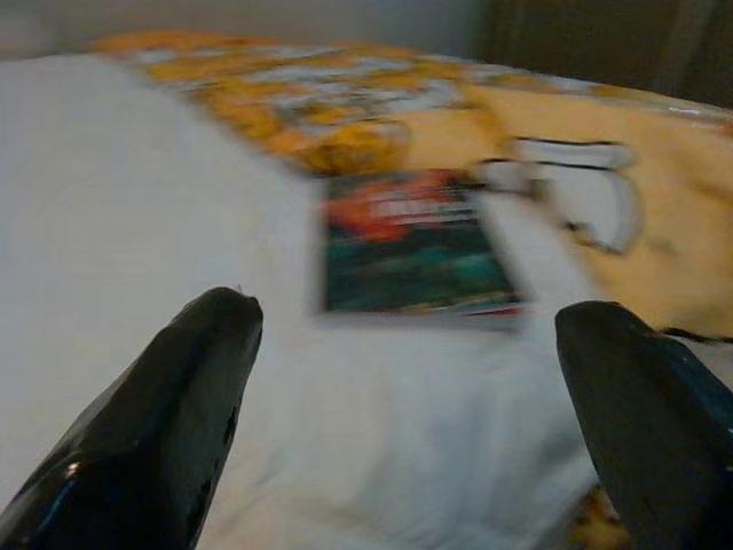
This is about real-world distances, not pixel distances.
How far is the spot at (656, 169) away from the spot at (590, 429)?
17.8 inches
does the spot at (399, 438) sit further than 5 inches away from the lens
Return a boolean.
True
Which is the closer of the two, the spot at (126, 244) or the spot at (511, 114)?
The spot at (126, 244)
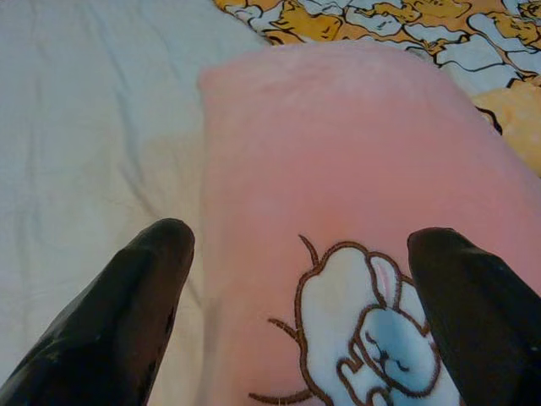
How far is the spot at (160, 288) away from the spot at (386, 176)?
5.5 inches
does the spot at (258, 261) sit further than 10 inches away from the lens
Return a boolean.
False
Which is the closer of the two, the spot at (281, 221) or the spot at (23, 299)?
The spot at (281, 221)
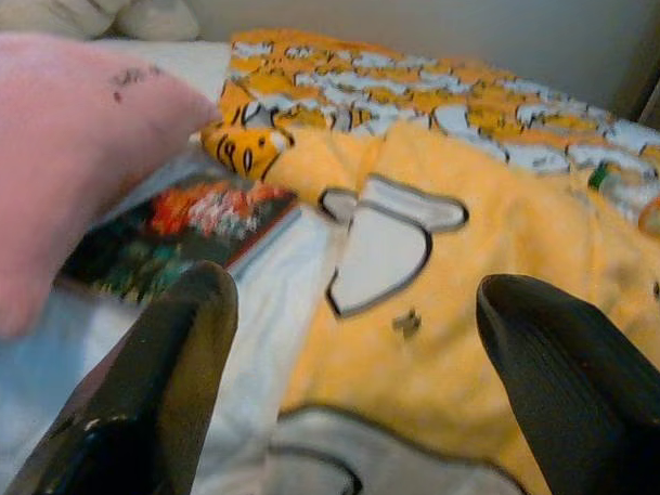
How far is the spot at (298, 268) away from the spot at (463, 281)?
5.4 inches
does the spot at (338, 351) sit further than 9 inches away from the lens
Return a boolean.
True
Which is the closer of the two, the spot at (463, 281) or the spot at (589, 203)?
The spot at (463, 281)
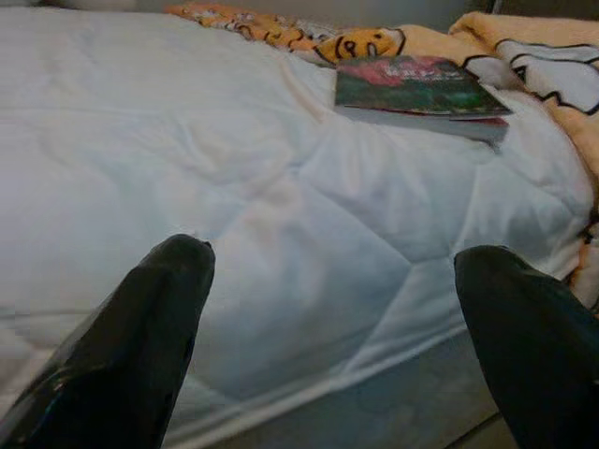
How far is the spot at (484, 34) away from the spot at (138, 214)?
22.7 inches
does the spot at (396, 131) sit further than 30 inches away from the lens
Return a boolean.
False
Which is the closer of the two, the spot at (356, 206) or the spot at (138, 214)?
The spot at (138, 214)
